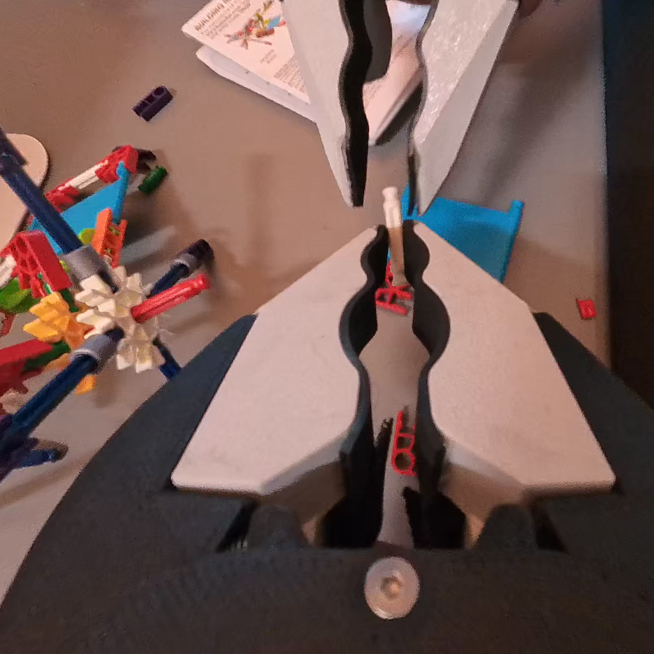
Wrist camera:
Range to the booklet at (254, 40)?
25.6 cm
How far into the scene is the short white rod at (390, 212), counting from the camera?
13.7 cm
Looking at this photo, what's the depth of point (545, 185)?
20.5 cm
